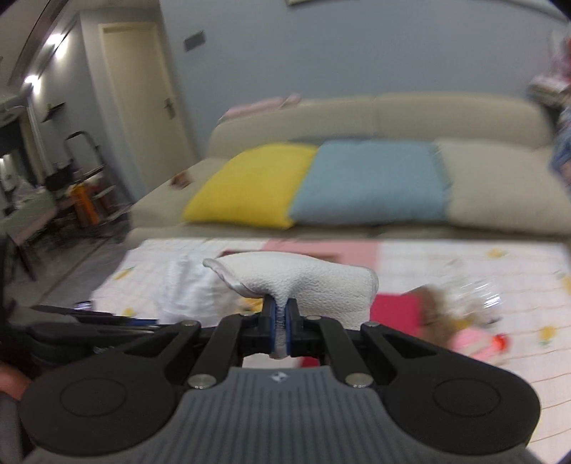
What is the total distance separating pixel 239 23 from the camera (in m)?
1.186

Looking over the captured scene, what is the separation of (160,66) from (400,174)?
3050 millimetres

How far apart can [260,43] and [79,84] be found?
1994mm

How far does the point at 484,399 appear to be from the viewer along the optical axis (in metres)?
0.041

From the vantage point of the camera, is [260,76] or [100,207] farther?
[100,207]

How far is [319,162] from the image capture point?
0.799m

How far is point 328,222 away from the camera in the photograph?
0.676m

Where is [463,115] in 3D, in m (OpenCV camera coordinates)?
(0.837, -0.582, 0.922)

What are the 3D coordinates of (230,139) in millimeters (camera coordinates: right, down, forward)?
(-293, -584, 1445)

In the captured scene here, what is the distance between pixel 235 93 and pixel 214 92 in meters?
0.166

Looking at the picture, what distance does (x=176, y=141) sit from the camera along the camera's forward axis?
2.808m

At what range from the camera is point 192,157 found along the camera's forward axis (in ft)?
9.621

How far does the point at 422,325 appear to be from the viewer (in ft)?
0.943

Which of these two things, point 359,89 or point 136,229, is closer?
point 136,229

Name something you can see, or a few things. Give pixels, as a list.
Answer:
- plush toy (449, 317)

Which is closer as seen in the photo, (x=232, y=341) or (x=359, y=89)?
(x=232, y=341)

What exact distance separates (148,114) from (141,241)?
82.36 inches

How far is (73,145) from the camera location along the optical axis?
214.6 cm
